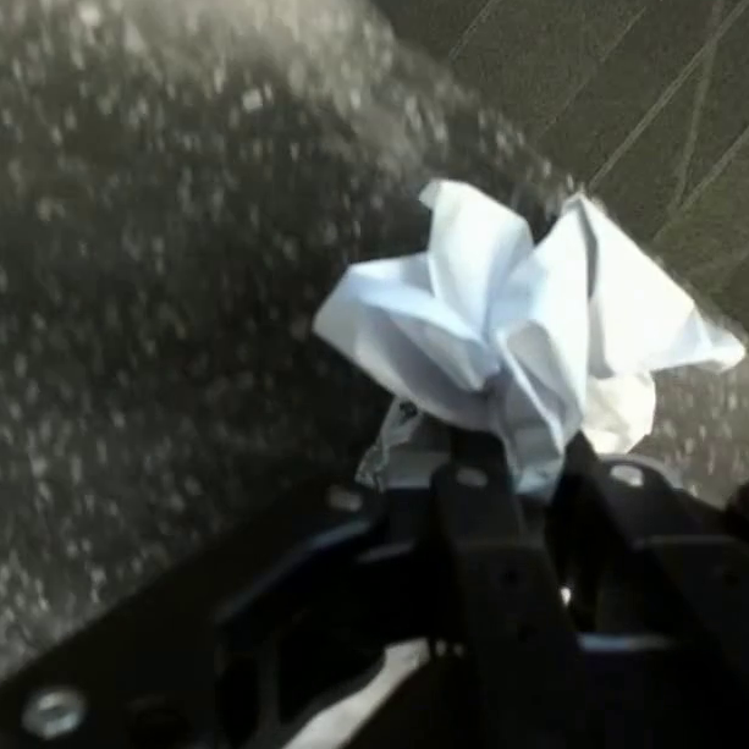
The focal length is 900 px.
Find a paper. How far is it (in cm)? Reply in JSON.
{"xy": [512, 331], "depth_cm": 14.0}
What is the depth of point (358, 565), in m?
0.12
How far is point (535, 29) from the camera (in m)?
1.02
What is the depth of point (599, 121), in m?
1.05
